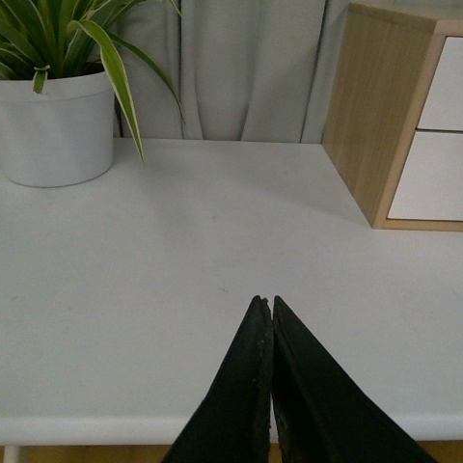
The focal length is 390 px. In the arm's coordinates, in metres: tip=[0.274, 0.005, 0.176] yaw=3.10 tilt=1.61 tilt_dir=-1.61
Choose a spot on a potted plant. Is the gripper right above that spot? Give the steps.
Potted plant: at (47, 122)
Spot straight below the gripper: below the picture
Error right in the picture ≈ -0.207 m
Error up in the picture ≈ 0.357 m
Picture right, in the arm's axes = (cos(yaw), sin(yaw)) = (cos(3.10), sin(3.10)) = (-0.999, 0.042)
Picture up, in the arm's axes = (-sin(yaw), cos(yaw)) = (-0.042, -0.999)
Move = error right × picture right + error up × picture up = -0.207 × (-0.999, 0.042) + 0.357 × (-0.042, -0.999) = (0.192, -0.365) m
New position = tip + move = (0.274, 0.005) + (0.192, -0.365) = (0.466, -0.360) m
Length of the move = √(0.192² + (-0.365)²) = 0.412 m
Lined up (within 0.02 m)? 0.412 ≥ 0.02, so no
